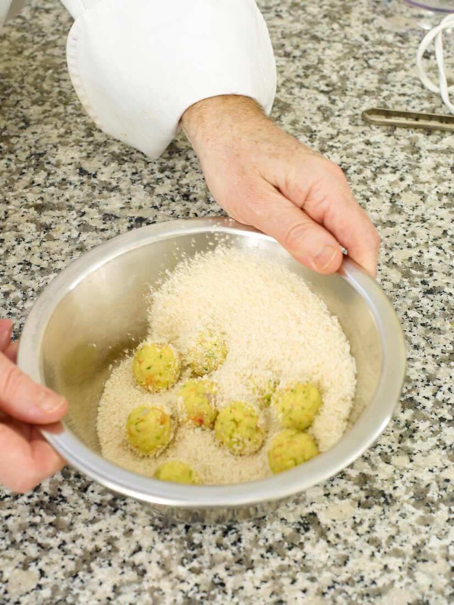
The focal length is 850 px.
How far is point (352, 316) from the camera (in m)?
0.634
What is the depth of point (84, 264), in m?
0.639
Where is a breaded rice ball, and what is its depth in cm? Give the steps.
Location: (290, 449)
Edge pixels: (267, 460), (313, 439)
Size in pixels = √((313 - 267)² + (460 - 439)²) = 51 px
True size ≈ 3.4 cm
Distance = focal length × true size / size in pixels = 850 × 3.4 / 51 = 56.7 cm
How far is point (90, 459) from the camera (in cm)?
52.1
